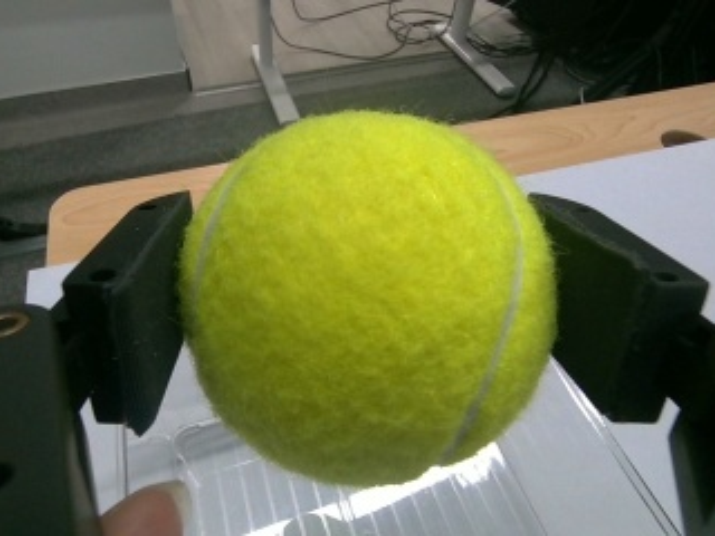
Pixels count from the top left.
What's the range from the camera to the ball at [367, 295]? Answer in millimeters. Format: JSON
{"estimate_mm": 58}
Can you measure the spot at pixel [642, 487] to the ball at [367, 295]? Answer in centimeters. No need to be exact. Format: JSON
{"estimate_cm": 24}
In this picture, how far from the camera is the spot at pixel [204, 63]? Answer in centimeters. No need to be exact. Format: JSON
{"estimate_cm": 189}
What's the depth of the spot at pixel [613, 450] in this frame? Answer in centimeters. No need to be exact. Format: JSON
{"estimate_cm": 24}
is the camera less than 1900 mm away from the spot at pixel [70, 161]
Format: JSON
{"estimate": true}
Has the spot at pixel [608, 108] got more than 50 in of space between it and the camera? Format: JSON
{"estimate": false}
